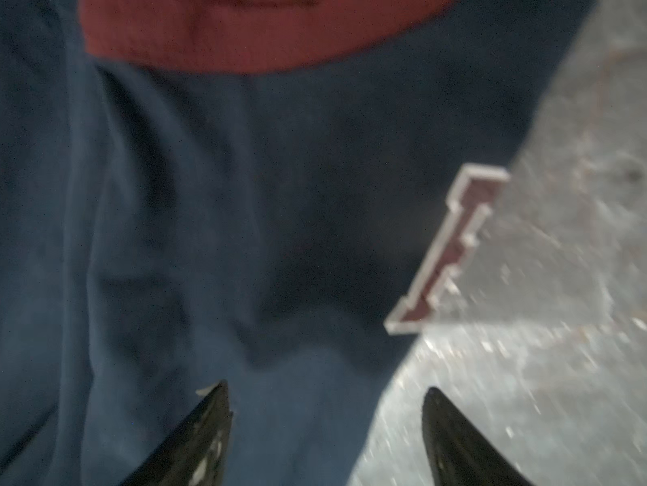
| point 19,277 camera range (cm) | 11.6 |
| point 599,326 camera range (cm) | 10.7 |
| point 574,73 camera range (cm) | 8.8 |
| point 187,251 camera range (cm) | 10.6 |
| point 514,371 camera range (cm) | 11.6 |
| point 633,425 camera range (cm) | 11.5 |
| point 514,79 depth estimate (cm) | 9.1 |
